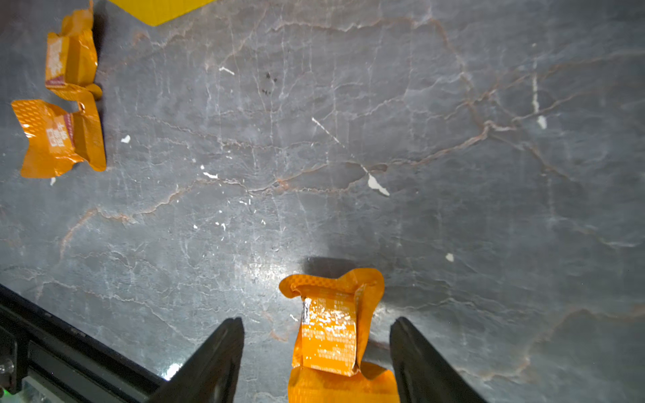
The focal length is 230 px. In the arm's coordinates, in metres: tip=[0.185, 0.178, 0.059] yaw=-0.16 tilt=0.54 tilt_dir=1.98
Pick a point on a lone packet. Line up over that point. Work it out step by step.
Lone packet: at (331, 335)
Where the gripper would land: (337, 293)
Gap right in the picture ≈ -0.003 m
Gap up in the picture ≈ -0.023 m
Picture right, in the arm's axes = (cos(yaw), sin(yaw)) = (cos(-0.16), sin(-0.16)) = (0.987, -0.159)
Picture up, in the arm's axes = (-sin(yaw), cos(yaw)) = (0.159, 0.987)
Move = gap right × picture right + gap up × picture up = -0.003 × (0.987, -0.159) + (-0.023) × (0.159, 0.987) = (-0.007, -0.022) m
Target = tip + move = (0.185, 0.178) + (-0.007, -0.022) = (0.178, 0.156) m
Length of the move = √((-0.007)² + (-0.022)²) = 0.023 m
Lined up already (within 0.02 m)? 0.023 ≥ 0.02, so no
